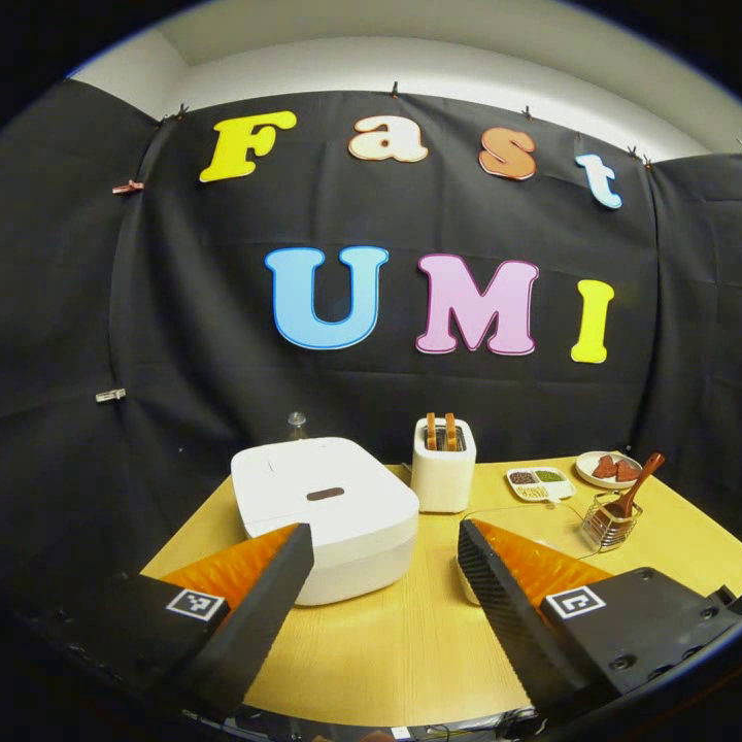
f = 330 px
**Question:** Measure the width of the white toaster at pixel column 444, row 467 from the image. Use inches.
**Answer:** Around 4.7 inches, I'd say.

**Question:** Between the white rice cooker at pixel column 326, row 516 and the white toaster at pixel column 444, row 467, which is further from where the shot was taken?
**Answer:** The white toaster is more distant.

